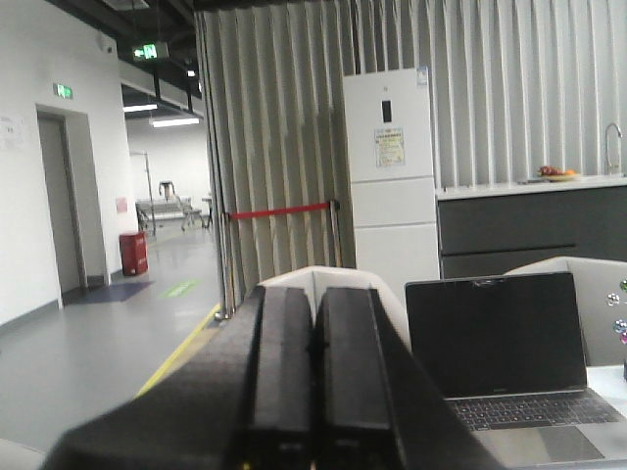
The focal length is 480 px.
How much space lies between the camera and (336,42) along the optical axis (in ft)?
13.500

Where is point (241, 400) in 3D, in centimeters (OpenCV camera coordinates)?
(-1.1, 2.9, 7.4)

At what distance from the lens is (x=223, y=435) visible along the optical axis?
0.066 m

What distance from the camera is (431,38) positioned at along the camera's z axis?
13.229ft

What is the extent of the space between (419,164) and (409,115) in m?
0.354

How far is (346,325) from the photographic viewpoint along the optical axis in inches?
3.89

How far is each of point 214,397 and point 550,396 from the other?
909 mm

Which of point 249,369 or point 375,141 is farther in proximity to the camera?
point 375,141

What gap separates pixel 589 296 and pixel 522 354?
409 millimetres

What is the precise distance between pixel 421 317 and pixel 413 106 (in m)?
2.733

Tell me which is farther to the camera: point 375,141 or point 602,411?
point 375,141

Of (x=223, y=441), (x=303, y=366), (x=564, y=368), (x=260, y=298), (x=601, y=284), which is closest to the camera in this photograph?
(x=223, y=441)

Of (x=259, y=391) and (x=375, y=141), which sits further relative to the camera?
(x=375, y=141)

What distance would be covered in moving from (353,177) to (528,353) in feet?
8.783

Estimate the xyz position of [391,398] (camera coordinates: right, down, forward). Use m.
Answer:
(0.012, 0.029, 0.077)

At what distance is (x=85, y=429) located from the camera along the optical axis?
0.221 ft

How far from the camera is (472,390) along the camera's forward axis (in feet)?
2.833

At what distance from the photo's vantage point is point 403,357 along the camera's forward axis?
89 millimetres

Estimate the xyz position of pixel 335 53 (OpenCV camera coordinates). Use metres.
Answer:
(0.181, -1.369, 4.127)

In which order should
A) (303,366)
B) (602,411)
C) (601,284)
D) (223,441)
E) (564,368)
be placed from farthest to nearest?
(601,284), (564,368), (602,411), (303,366), (223,441)

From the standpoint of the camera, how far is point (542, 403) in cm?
80.7

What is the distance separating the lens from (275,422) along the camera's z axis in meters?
0.073
